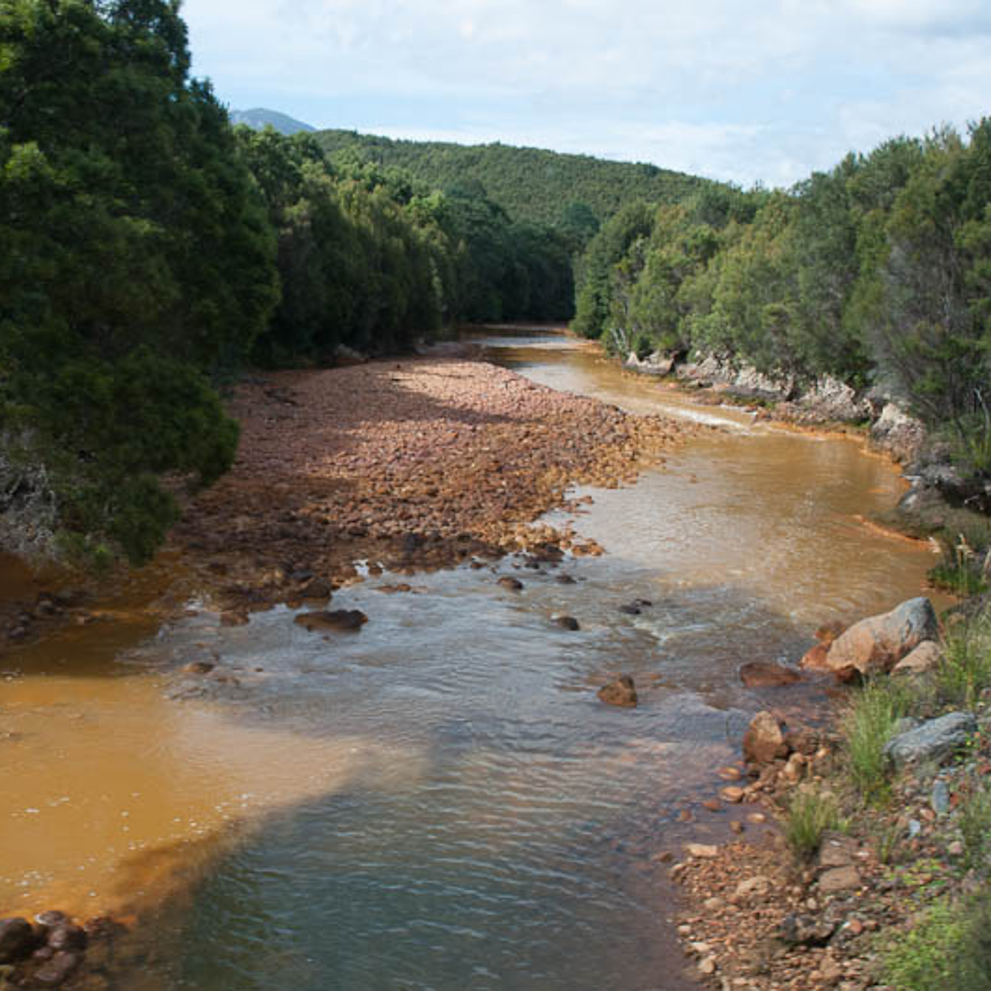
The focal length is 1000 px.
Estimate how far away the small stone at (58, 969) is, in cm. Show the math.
Opposite edges: (41, 986), (77, 952)
Real span ≈ 30.7 cm
Span in pixels = √((77 - 41)² + (986 - 952)²) = 50 px
Depth = focal length × real span / span in pixels = 1000 × 30.7 / 50 = 614.0 cm
